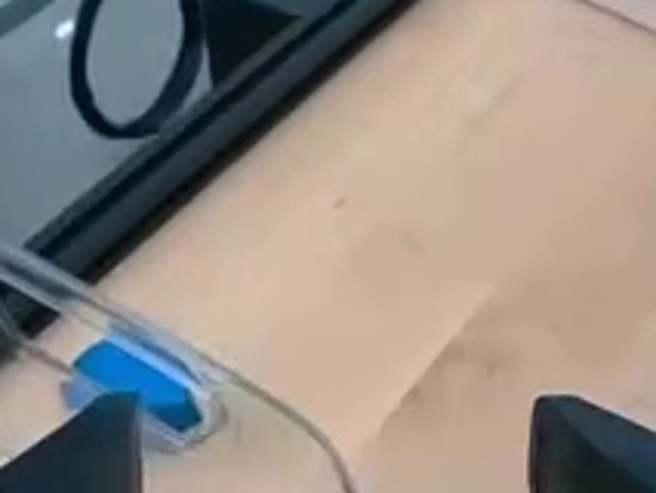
the spot at pixel <562, 469> camera distance	10.0 cm
distance from camera to the spot at pixel <312, 177>	38.8 cm
extra depth of the spot at pixel <35, 140> over the spot at pixel <454, 460>	132.7 cm
